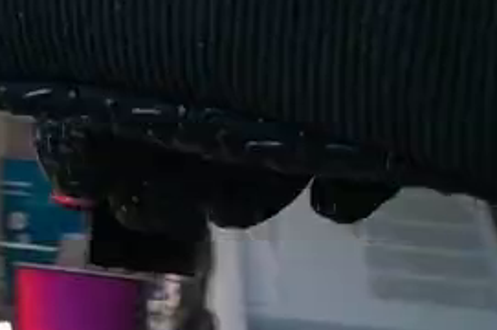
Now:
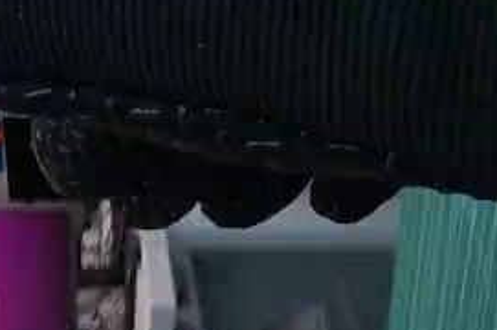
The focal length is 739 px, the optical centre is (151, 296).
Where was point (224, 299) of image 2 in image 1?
out of view
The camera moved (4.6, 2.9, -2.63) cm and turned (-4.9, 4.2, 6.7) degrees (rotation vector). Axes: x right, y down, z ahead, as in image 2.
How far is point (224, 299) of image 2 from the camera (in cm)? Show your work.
In image 1: out of view, so can't triangulate
Estimated depth ~ 181.2 cm
